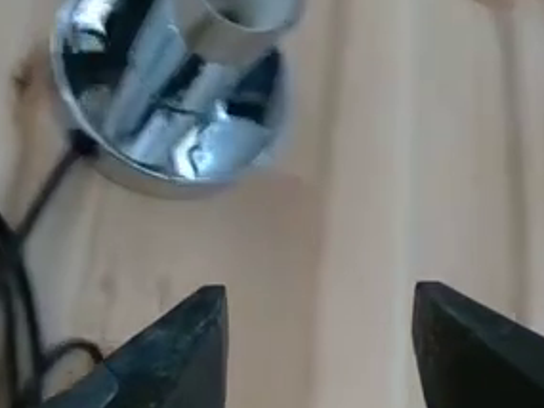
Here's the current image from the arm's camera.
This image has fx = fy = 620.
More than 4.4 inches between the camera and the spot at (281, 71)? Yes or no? yes
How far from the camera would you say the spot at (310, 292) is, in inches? 10.5 inches
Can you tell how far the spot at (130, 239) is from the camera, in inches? 9.4 inches
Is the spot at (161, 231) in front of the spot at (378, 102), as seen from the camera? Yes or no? yes
